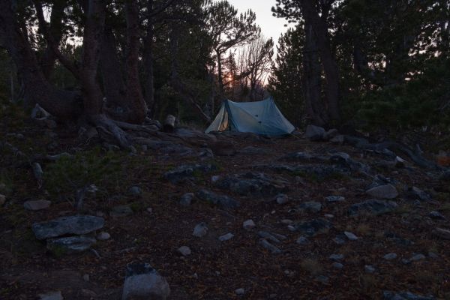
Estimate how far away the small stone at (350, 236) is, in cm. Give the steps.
Edge pixels: (344, 231), (356, 240)
Real span: about 16.5 cm
Span in the image = sqrt((356 - 344)^2 + (240 - 231)^2) = 15 px
Focal length: about 390 px
Depth = focal length * real span / span in the image = 390 * 16.5 / 15 = 429.0 cm
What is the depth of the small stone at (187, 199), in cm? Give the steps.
Edge pixels: (180, 198), (193, 198)
Real span: about 17.9 cm
Span in the image = 193 - 180 = 13 px
Depth = focal length * real span / span in the image = 390 * 17.9 / 13 = 537.0 cm
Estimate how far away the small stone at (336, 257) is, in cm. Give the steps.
Edge pixels: (329, 256), (343, 258)
Real span: about 14.4 cm
Span in the image = sqrt((343 - 329)^2 + (258 - 256)^2) = 14 px
Depth = focal length * real span / span in the image = 390 * 14.4 / 14 = 401.1 cm
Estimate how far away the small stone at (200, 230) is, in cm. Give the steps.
Edge pixels: (193, 230), (207, 230)
Real span: about 16.7 cm
Span in the image = 207 - 193 = 14 px
Depth = focal length * real span / span in the image = 390 * 16.7 / 14 = 465.2 cm
